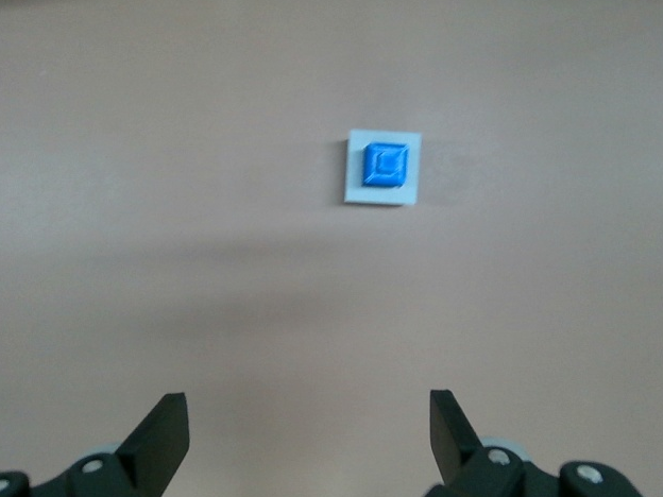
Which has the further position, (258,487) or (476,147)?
(258,487)

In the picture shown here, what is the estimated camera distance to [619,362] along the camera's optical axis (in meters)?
0.619

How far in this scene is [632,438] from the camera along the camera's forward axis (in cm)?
63.1

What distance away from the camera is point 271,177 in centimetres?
59.6

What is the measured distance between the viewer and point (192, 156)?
1.947 ft

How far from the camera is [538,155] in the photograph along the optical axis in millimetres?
590

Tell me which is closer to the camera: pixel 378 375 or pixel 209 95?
pixel 209 95

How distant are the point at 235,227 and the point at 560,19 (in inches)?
21.78

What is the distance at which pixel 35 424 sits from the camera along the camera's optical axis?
0.632 meters

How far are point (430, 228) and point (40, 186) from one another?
1.881 feet

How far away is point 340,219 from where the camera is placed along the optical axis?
60.1 cm

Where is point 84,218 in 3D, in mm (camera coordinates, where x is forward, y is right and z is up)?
(603, -363, 44)

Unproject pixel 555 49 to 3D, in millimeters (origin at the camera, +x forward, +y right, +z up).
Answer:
(575, 320, 285)

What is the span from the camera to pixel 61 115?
1.930 ft

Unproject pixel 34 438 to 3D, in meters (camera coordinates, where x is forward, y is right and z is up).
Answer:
(0.634, -0.458, -0.293)

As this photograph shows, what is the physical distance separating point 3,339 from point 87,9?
49.9 cm

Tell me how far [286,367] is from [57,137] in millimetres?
474

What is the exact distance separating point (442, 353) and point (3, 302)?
26.10 inches

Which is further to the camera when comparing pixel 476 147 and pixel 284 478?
pixel 284 478

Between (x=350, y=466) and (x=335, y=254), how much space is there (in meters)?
0.336

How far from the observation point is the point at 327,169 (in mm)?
594
